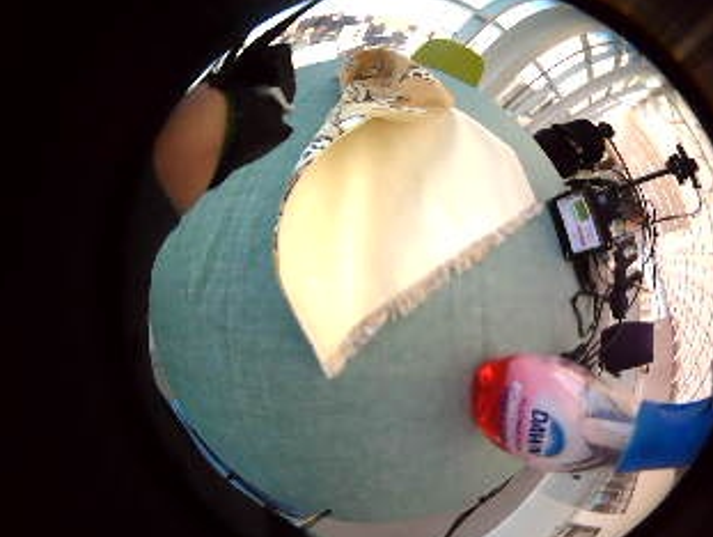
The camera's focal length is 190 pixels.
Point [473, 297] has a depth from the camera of 154 millimeters.
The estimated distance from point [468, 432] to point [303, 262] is 226 millimeters.
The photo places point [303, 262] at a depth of 139 millimeters.
